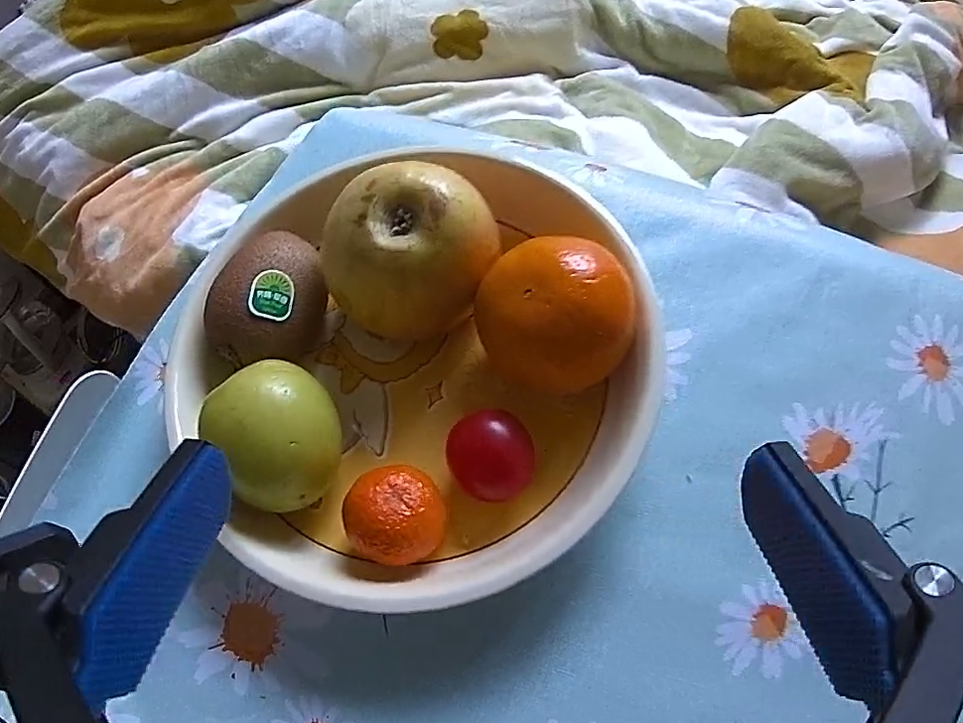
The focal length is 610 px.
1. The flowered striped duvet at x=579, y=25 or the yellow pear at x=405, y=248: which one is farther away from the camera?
The flowered striped duvet is deeper.
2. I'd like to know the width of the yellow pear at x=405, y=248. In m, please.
Looks like 0.064 metres.
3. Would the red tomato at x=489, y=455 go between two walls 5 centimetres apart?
yes
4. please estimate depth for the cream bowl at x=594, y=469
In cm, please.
Depth: 20.4 centimetres.
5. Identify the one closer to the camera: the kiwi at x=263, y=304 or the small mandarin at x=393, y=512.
The closer one is the small mandarin.
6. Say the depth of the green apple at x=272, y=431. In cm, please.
I'd estimate 19.0 centimetres.
